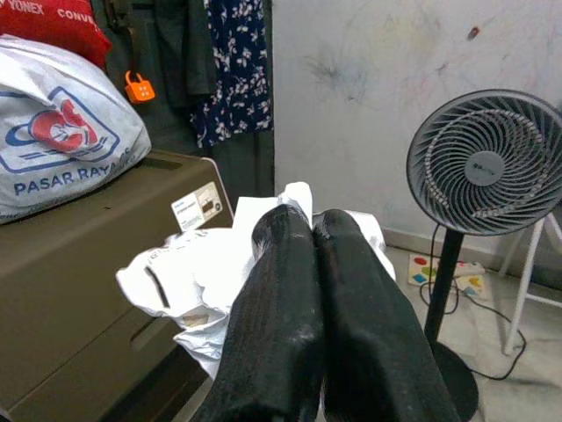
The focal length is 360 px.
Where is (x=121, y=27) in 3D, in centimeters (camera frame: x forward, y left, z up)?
(83.2, 36.8, 42.0)

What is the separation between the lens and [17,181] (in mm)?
410

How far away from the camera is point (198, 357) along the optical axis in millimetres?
101

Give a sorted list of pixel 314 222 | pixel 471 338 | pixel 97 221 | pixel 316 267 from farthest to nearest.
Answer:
1. pixel 471 338
2. pixel 97 221
3. pixel 314 222
4. pixel 316 267

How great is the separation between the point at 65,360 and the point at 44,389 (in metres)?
0.03

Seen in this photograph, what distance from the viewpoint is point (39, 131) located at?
1.401 feet

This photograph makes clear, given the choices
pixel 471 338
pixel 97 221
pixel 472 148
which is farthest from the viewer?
pixel 471 338

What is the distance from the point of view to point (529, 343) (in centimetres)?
107.0

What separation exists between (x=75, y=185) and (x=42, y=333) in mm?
201

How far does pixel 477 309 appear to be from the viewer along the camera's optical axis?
118.3cm

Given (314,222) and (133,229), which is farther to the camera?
(133,229)

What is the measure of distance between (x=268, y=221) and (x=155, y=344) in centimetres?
42.7

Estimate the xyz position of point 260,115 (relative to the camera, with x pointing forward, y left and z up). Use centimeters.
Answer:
(130.4, 7.1, 33.6)

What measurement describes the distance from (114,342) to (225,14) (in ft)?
3.27

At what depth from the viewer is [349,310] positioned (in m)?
0.06

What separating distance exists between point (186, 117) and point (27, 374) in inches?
35.13

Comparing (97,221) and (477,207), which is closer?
(97,221)

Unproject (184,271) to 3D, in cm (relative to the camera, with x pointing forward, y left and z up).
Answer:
(11.8, 3.1, -2.1)

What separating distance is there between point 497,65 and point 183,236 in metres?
1.31

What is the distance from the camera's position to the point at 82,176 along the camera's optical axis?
18.68 inches

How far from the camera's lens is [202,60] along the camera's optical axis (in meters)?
0.95

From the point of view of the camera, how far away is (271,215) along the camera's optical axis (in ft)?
0.30

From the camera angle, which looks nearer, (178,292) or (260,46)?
(178,292)
